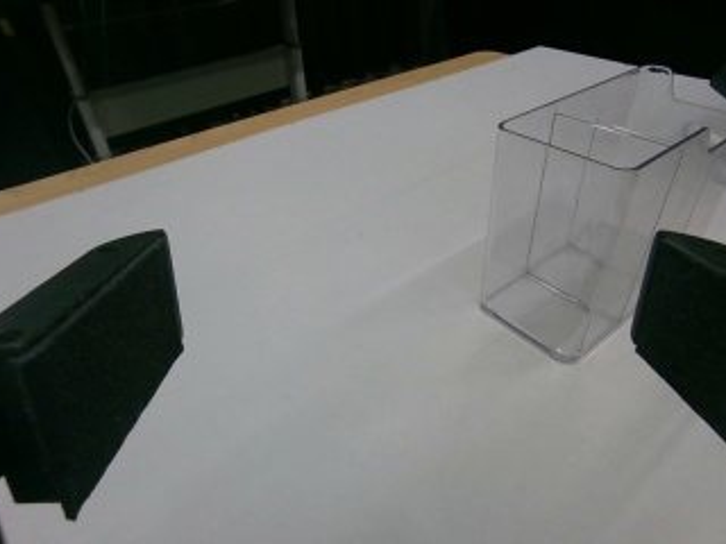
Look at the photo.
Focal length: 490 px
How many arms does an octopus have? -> Eight arms
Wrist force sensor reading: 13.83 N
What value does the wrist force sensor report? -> 13.83 N
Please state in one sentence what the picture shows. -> The picture shows a transparent, open-topped container on a white tabletop, seen between two dark gripper fingers.
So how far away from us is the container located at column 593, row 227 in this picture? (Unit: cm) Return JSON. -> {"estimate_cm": 19.1}
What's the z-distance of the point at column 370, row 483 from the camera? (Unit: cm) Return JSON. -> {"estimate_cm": 19.3}
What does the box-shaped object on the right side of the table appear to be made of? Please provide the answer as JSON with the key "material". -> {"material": "clear plastic"}
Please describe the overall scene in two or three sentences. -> A clear, open-topped container stands on a white surface with a light wooden edge, towards the right of the view. Two dark gripper fingers extend into the frame from the left and right sides. The background beyond the table is mostly dark, with a dim frame-like structure visible at the upper left.
